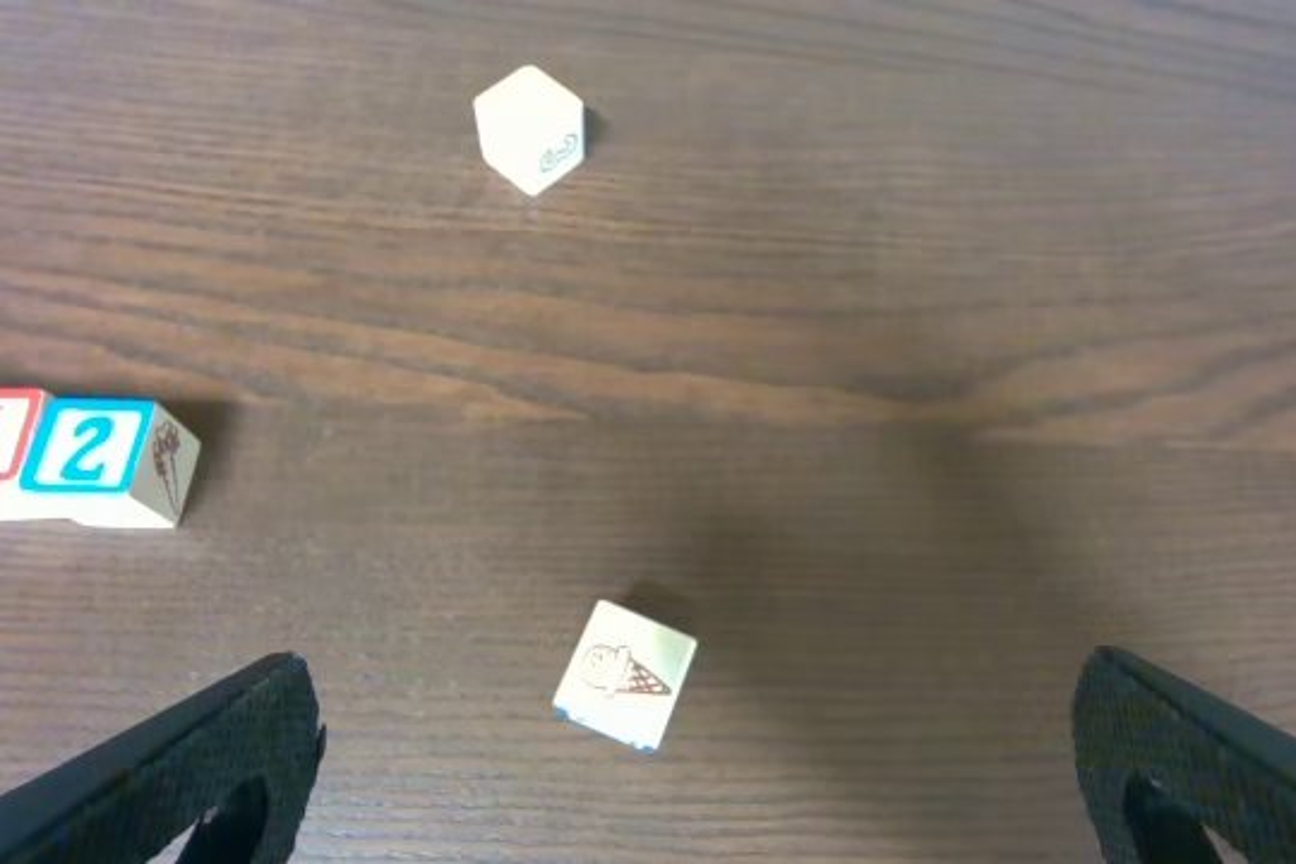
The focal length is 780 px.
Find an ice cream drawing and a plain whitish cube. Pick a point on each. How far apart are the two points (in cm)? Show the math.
Ice cream drawing: at (613, 673), depth ≈ 20.7 cm
Plain whitish cube: at (529, 111), depth ≈ 28.9 cm
Gap across the image ≈ 18.7 cm
Depth gap = 28.9 - 20.7 = 8.2 cm
Total distance = √(gap across the image² + depth gap²) = √(18.7² + 8.2²) = 20.4 cm
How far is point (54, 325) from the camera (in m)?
0.267
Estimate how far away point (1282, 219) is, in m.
0.347
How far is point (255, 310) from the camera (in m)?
0.277
